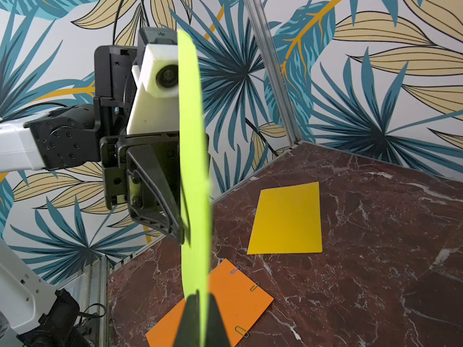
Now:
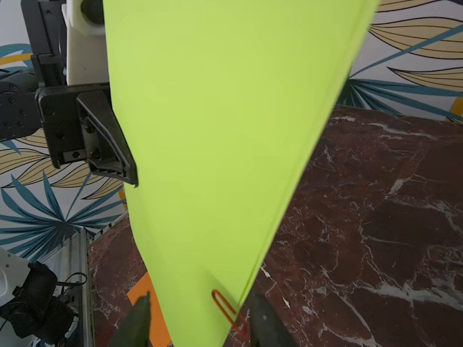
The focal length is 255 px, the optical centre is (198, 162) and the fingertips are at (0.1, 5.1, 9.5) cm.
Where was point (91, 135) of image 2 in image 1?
[137, 186]
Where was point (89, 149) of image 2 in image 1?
[133, 197]
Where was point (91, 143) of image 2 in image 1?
[135, 192]
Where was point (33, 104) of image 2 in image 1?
[89, 142]
